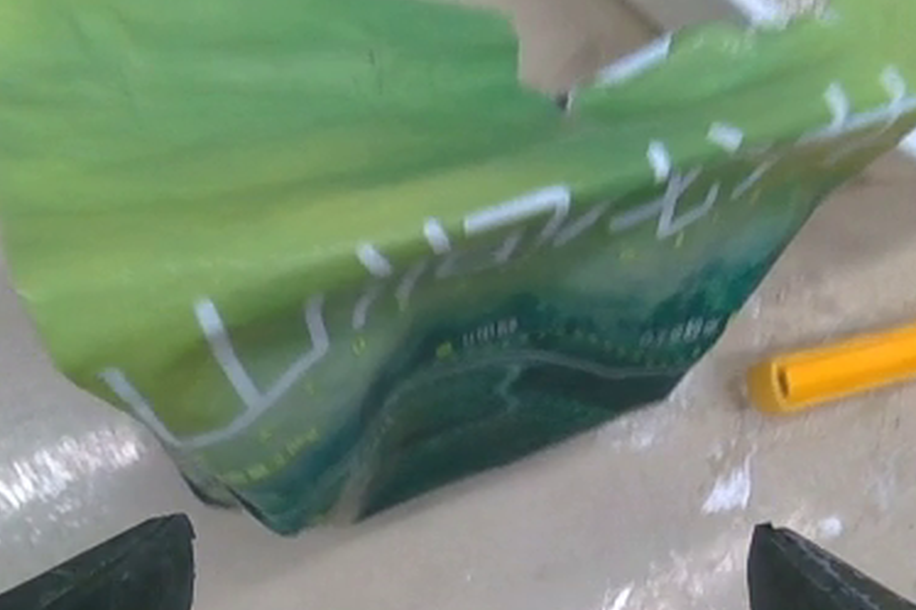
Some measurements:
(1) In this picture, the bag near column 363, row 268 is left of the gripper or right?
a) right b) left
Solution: b) left
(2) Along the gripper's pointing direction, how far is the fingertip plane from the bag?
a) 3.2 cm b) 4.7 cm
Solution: b) 4.7 cm
